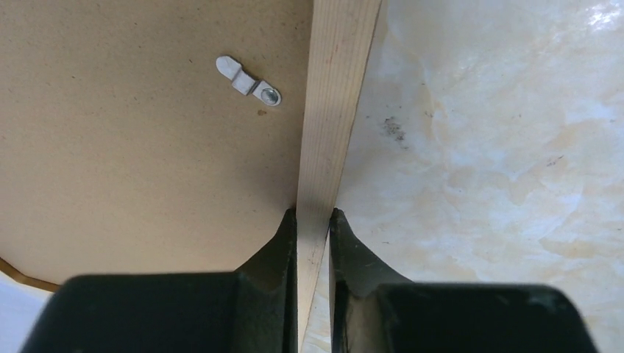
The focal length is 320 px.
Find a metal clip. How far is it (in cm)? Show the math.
Pixel: (248, 86)
Endpoints: (216, 60), (278, 104)
Span in the image = √((278 − 216)² + (104 − 60)²) = 76 px
True span ≈ 2.5 cm
Depth = focal length × true span ÷ span in the image = 320 × 2.5 ÷ 76 = 10.5 cm
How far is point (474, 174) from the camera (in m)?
0.122
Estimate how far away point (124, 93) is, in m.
0.123
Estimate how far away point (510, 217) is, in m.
0.134
